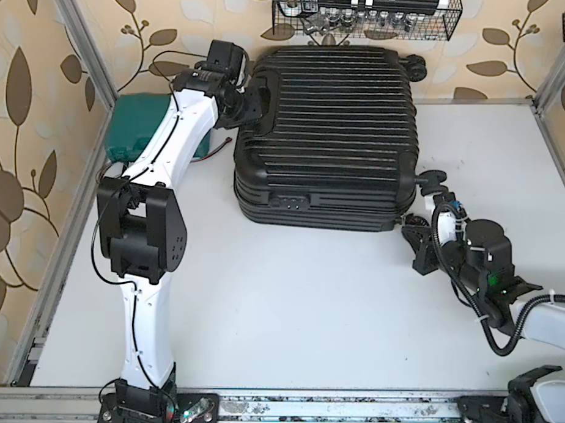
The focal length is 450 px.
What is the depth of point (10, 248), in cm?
85.8
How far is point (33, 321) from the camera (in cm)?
91.7
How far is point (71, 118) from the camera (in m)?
1.094
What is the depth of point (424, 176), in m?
0.848
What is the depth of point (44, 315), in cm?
90.8
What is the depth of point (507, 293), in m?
0.674
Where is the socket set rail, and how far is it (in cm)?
(369, 1), 82.8 cm
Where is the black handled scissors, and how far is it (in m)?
(293, 1), 0.882 m
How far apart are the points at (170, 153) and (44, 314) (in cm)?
58.1
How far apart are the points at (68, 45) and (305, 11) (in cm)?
60.0
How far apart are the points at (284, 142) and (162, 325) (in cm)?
39.6
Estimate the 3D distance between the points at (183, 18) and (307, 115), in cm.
41.3
